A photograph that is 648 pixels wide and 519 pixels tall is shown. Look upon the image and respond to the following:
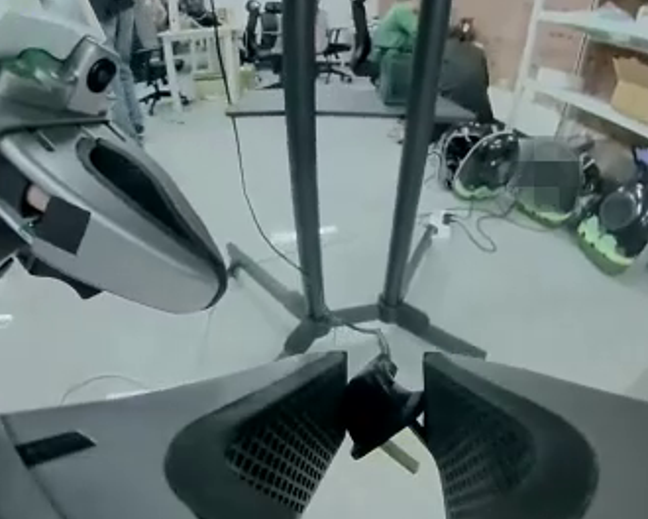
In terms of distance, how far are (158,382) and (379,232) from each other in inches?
35.85

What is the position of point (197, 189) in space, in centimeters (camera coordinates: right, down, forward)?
(-65.2, -33.3, 148.1)

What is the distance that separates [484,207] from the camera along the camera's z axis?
1.305 meters

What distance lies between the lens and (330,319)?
2.513ft

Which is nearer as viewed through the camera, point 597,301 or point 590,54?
point 597,301

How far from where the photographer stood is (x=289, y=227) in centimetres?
124.3

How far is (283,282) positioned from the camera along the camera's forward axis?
1.018 meters

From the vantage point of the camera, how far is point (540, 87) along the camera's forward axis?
119.0 cm

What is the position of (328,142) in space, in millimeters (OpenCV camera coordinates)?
(13, -784, 1918)

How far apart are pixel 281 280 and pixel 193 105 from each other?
253.3 centimetres

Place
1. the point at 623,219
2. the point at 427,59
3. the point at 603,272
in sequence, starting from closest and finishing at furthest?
the point at 427,59, the point at 623,219, the point at 603,272

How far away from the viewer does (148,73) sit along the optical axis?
95.45 inches

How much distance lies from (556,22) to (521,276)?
140.9cm

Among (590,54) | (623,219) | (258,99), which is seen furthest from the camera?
(590,54)

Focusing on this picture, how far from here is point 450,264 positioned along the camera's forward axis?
1045mm

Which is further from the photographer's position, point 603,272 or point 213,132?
point 213,132

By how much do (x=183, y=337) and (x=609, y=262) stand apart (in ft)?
5.128

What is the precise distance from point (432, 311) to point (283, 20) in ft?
2.811

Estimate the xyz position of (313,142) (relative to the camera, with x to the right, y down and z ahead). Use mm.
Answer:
(-22, -187, 462)

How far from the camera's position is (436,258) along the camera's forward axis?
107.2 centimetres

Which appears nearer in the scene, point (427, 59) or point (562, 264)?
point (427, 59)

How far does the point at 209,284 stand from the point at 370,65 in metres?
2.807

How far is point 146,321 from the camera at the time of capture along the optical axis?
911 millimetres
